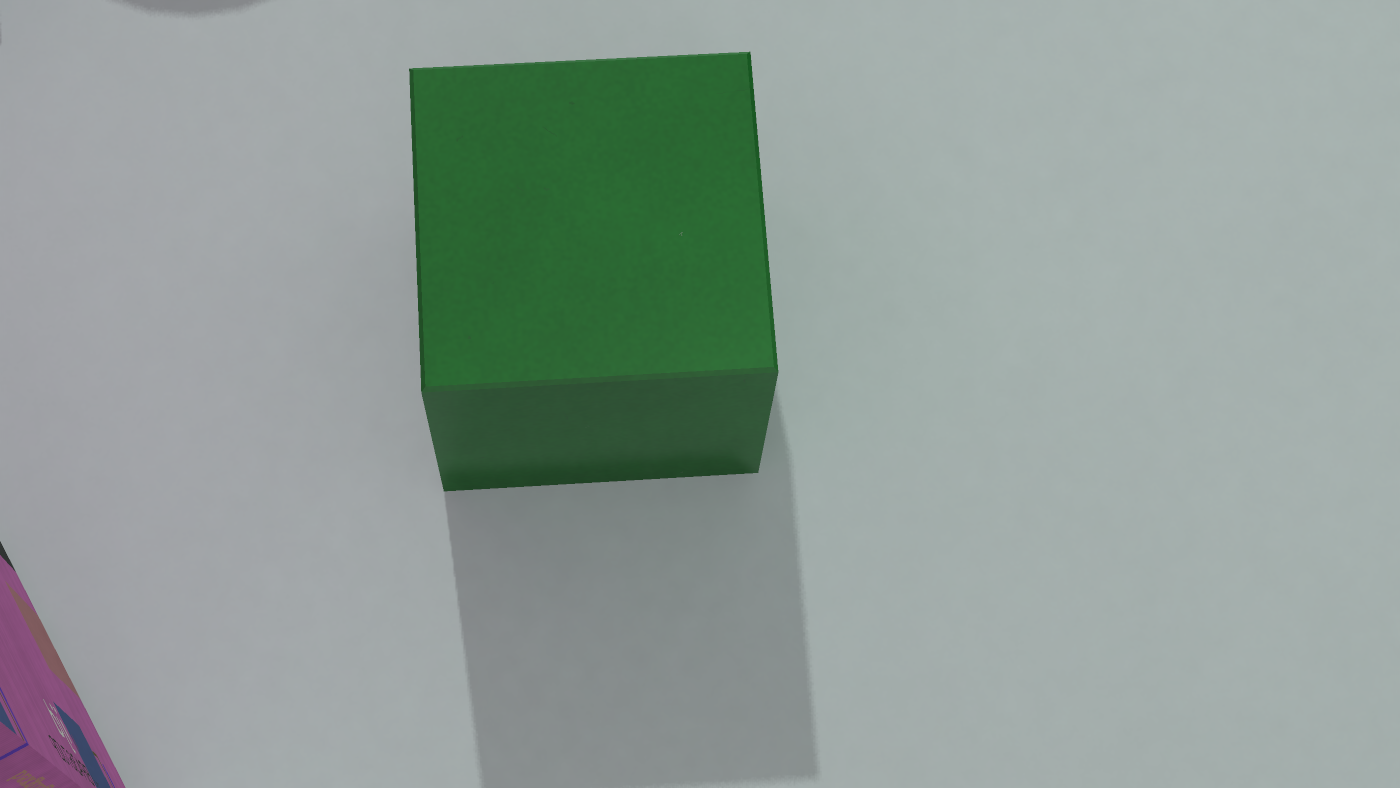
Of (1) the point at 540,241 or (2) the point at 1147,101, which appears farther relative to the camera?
(2) the point at 1147,101

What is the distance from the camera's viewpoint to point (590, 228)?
0.285 meters

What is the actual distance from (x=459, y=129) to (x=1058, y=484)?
0.305 ft

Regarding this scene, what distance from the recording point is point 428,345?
0.280 m

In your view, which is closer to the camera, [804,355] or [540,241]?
[540,241]

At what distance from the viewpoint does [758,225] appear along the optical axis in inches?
11.27

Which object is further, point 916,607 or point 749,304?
point 916,607

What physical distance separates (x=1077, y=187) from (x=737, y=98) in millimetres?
64

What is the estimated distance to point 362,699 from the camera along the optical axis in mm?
308

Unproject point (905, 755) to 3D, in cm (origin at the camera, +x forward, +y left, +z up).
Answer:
(30.8, -2.6, -4.6)

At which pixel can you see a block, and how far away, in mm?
(592, 270), 284 mm

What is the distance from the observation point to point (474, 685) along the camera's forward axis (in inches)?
12.17

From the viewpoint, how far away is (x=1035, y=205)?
13.12 inches

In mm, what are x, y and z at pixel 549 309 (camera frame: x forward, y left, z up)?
(282, 17, 10)

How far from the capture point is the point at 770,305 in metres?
0.283

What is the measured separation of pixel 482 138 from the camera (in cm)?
28.9

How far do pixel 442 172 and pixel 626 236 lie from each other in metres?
0.023

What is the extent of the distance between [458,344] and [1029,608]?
0.086 meters
